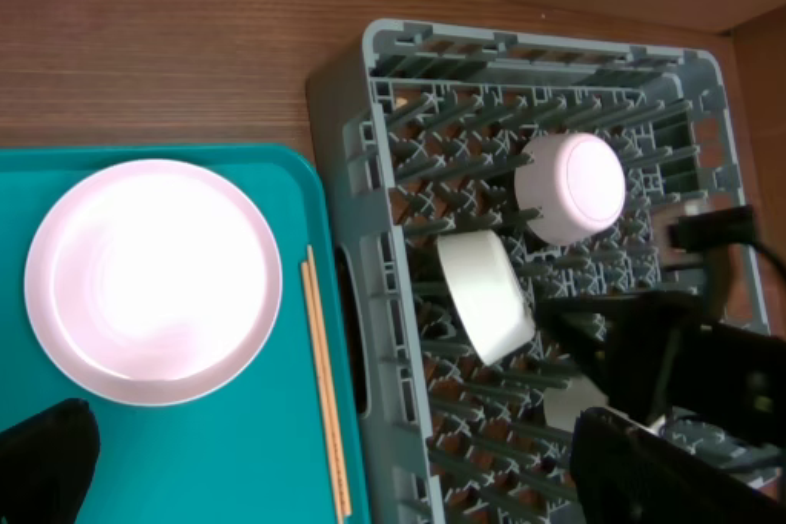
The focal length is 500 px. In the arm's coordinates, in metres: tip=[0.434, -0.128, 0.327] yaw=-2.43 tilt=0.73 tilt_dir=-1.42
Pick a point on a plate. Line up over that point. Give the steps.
Plate: pixel (152, 269)
Spot straight below the gripper: (152, 343)
Gap right in the picture ≈ -0.004 m
Gap up in the picture ≈ 0.057 m
Picture right, in the arm's axes = (cos(yaw), sin(yaw)) = (cos(-2.43), sin(-2.43)) = (-0.757, -0.653)
Picture up, in the arm's axes = (-sin(yaw), cos(yaw)) = (0.653, -0.757)
Move = gap right × picture right + gap up × picture up = -0.004 × (-0.757, -0.653) + 0.057 × (0.653, -0.757) = (0.040, -0.041) m
Goal = tip + move = (0.434, -0.128) + (0.040, -0.041) = (0.474, -0.169) m
Length of the move = √(0.040² + (-0.041)²) = 0.057 m
Lined up already (within 0.02 m)? 0.057 ≥ 0.02, so no
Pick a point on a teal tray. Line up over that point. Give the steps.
Teal tray: pixel (217, 460)
Spot straight below the gripper: (152, 343)
Gap right in the picture ≈ 0.055 m
Gap up in the picture ≈ -0.092 m
Picture right, in the arm's axes = (cos(yaw), sin(yaw)) = (cos(-2.43), sin(-2.43)) = (-0.757, -0.653)
Picture up, in the arm's axes = (-sin(yaw), cos(yaw)) = (0.653, -0.757)
Move = gap right × picture right + gap up × picture up = 0.055 × (-0.757, -0.653) + (-0.092) × (0.653, -0.757) = (-0.102, 0.034) m
Goal = tip + move = (0.434, -0.128) + (-0.102, 0.034) = (0.332, -0.094) m
Length of the move = √((-0.102)² + 0.034²) = 0.108 m
Lined up already (within 0.02 m)? 0.108 ≥ 0.02, so no
